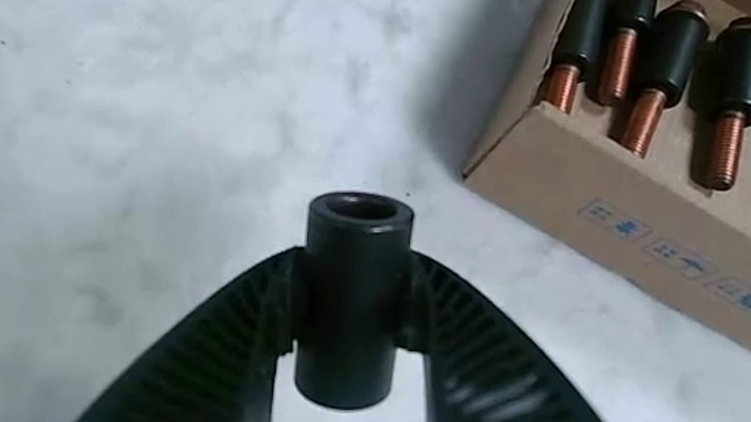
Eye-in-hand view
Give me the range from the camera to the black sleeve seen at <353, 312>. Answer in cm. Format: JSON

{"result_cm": 12.0}

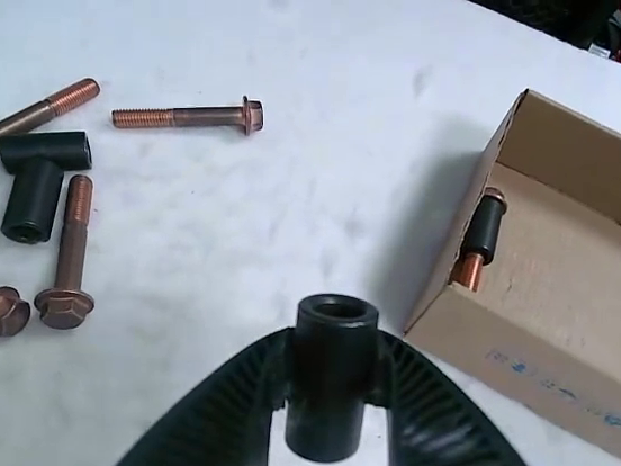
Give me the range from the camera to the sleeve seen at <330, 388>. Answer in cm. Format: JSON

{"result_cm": 11.8}

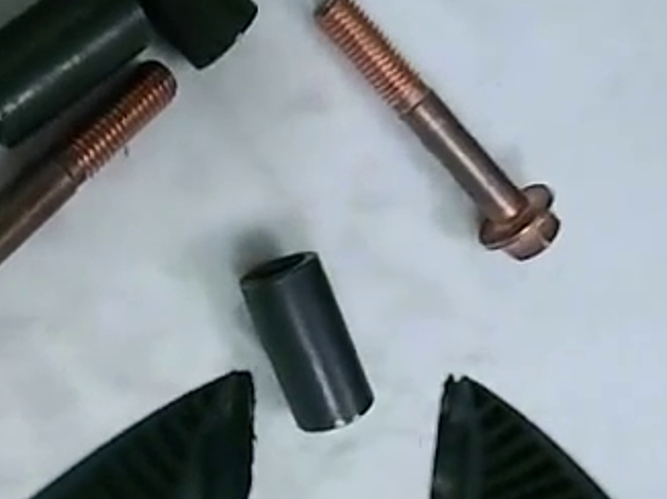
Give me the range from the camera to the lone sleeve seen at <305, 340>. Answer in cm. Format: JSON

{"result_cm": 18.4}

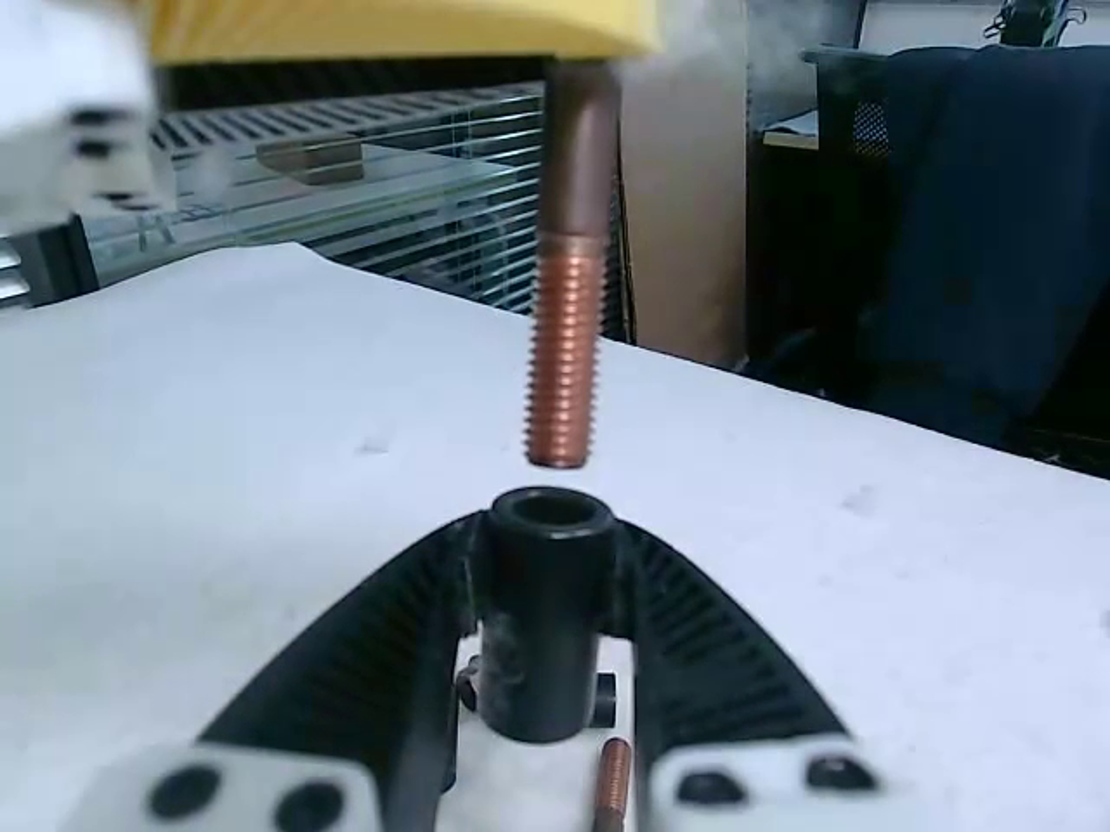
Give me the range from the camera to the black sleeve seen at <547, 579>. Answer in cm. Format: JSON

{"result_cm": 12.0}

